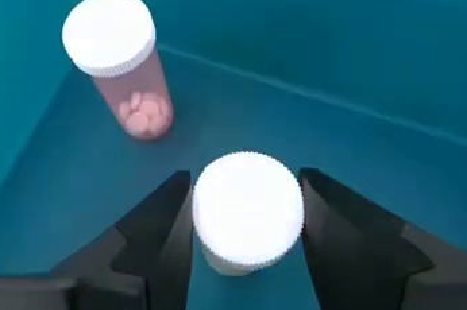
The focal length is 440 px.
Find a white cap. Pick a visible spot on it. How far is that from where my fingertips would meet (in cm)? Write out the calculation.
Where the fingertips would meet: pixel (244, 189), depth: about 11.0 cm
White cap: pixel (247, 212), depth: about 10.3 cm
Forward = object depth - fingertip depth = 10.3 - 11.0 = -0.7 cm
Right of the fingertips: about 0.0 cm
Down from the fingertips: about 0.4 cm
Straight-line distance = sqrt(forward^2 + right^2 + down^2) = sqrt((-0.7)^2 + 0.0^2 + 0.4^2) = 0.8 cm
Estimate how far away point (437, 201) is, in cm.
16.6
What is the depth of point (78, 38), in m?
0.13
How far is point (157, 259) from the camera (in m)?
0.07
